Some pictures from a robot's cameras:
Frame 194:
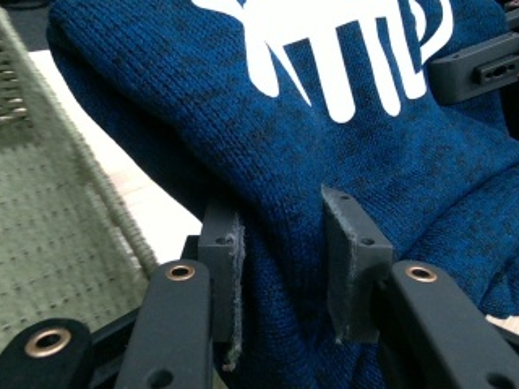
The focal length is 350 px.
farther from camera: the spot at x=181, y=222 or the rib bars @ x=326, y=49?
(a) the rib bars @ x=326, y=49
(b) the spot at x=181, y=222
(b) the spot at x=181, y=222
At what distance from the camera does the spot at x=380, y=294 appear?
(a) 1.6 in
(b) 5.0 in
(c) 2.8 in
(c) 2.8 in
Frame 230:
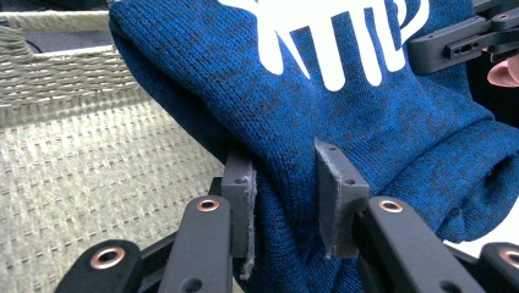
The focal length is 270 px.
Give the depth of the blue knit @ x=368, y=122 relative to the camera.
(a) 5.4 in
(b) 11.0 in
(a) 5.4 in
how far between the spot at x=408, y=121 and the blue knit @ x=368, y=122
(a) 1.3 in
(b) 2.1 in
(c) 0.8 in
(a) 1.3 in
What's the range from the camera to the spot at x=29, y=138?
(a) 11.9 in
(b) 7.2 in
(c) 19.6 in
(a) 11.9 in
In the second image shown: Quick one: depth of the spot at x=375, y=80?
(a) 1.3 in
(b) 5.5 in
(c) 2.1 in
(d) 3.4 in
(b) 5.5 in
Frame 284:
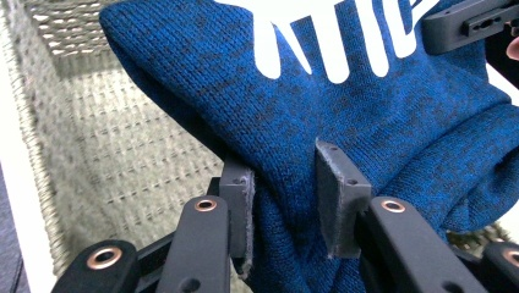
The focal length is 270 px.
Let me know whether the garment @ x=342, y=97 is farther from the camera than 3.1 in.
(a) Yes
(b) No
(a) Yes
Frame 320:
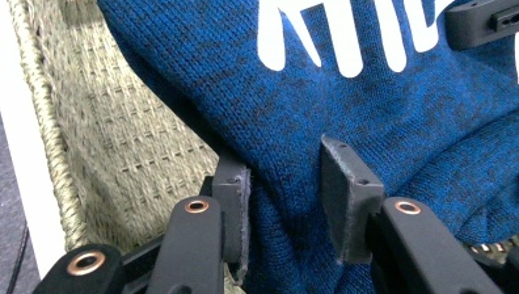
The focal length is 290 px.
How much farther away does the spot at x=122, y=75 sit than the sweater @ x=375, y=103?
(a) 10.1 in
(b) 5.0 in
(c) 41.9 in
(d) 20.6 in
(b) 5.0 in
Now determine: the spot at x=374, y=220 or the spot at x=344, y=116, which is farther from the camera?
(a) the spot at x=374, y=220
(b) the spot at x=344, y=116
(b) the spot at x=344, y=116
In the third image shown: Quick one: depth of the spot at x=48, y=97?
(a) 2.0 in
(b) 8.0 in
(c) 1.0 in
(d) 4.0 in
(b) 8.0 in
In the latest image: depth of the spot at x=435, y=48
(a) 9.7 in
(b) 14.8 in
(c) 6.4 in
(c) 6.4 in
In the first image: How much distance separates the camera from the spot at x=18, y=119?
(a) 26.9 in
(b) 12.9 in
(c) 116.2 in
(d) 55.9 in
(b) 12.9 in
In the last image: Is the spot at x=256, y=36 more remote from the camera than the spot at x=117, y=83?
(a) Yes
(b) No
(b) No
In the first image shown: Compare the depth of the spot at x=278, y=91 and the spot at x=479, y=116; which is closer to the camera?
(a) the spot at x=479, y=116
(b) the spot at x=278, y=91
(b) the spot at x=278, y=91
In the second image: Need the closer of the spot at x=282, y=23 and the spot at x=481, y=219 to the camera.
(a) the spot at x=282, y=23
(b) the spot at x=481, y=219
(a) the spot at x=282, y=23
